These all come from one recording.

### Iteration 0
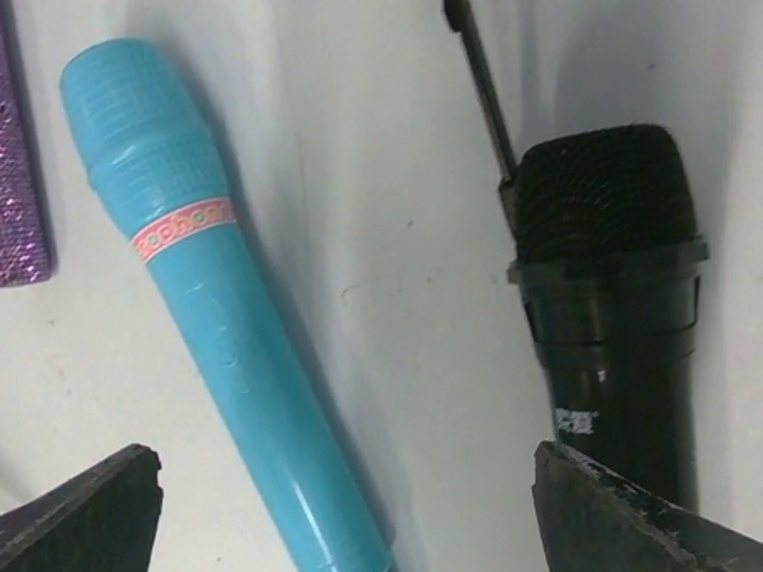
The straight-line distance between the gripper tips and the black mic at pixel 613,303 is eight centimetres.
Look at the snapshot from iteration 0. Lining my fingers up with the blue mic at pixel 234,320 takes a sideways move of four centimetres to the left.

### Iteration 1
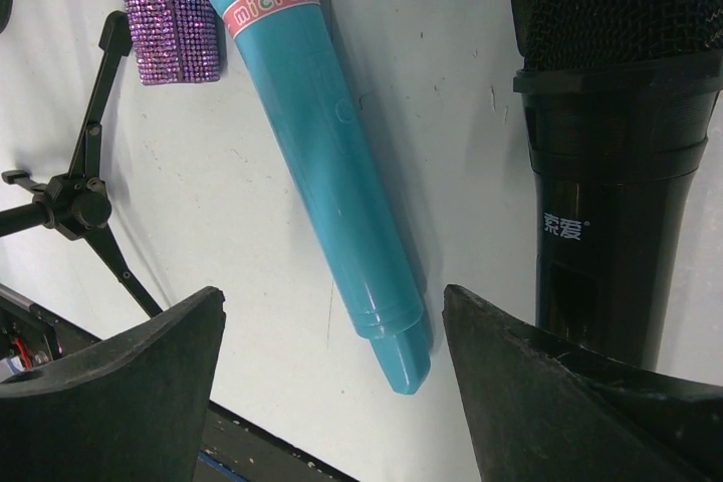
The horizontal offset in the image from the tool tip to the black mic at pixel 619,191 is seven centimetres to the right.

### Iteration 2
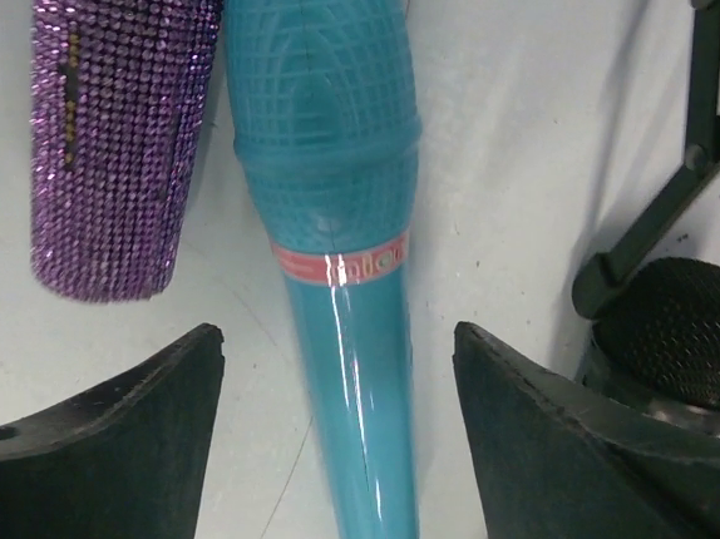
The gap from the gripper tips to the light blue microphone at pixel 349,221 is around four centimetres.

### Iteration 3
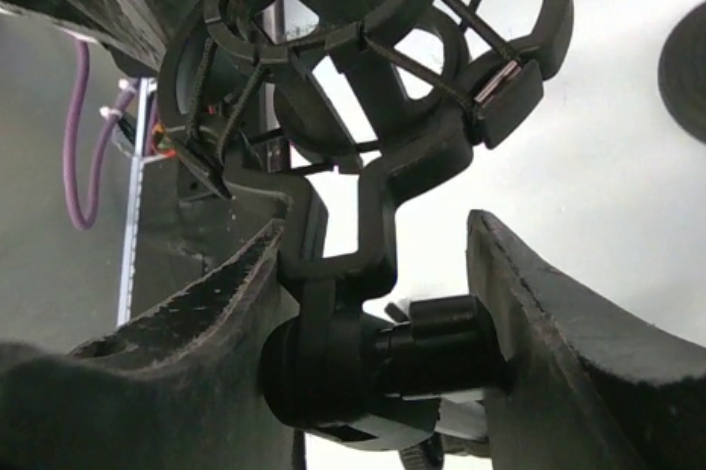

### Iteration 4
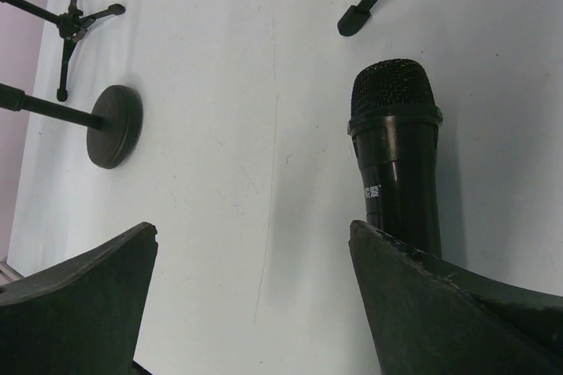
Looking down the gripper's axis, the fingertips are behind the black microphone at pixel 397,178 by three centimetres.
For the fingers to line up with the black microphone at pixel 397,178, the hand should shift seven centimetres to the right.
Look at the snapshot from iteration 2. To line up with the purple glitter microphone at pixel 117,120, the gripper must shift left.
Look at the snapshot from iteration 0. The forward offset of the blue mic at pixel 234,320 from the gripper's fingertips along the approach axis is eight centimetres.
